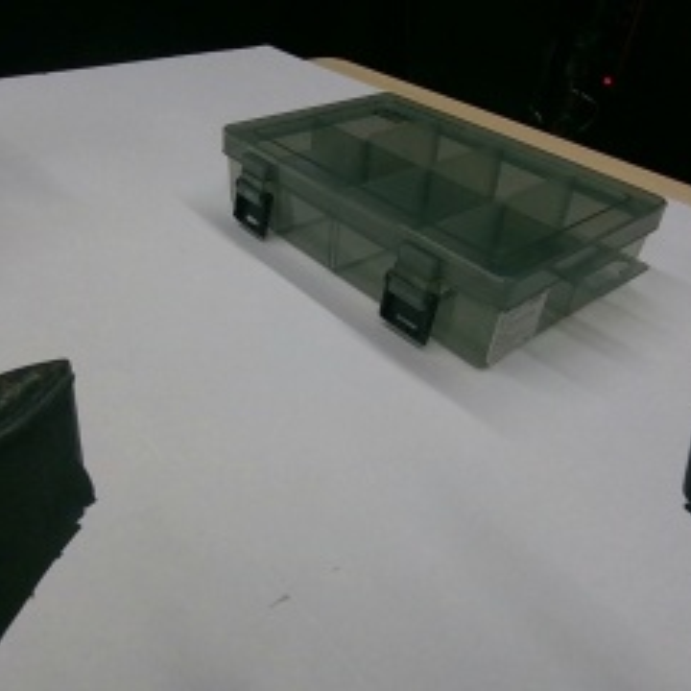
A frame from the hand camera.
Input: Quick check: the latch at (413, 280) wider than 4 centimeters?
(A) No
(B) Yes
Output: A
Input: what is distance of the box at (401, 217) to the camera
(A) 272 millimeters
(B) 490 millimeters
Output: A
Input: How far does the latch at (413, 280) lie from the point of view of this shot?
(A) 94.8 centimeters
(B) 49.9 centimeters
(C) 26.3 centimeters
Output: C
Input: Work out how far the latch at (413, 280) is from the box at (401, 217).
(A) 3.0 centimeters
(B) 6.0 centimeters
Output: A
